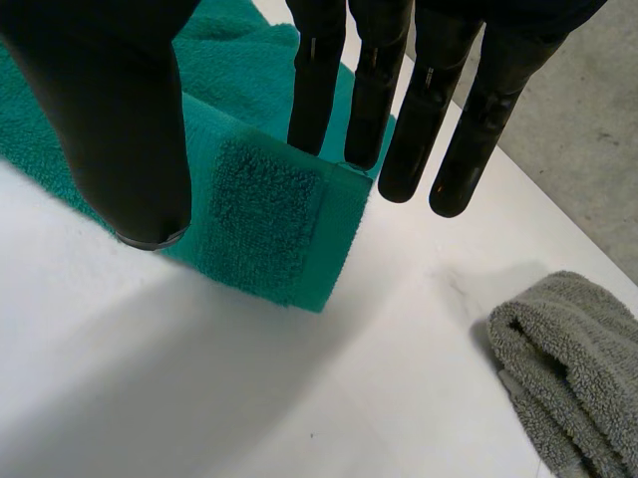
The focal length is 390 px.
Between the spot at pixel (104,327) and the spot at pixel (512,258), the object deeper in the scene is the spot at pixel (512,258).
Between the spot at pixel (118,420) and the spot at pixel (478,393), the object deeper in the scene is the spot at pixel (478,393).
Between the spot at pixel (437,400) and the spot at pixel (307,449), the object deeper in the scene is the spot at pixel (437,400).
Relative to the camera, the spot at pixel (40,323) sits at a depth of 6.4 inches.
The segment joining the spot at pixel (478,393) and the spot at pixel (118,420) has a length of 8.7 inches.
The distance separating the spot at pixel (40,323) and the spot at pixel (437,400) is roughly 8.6 inches.
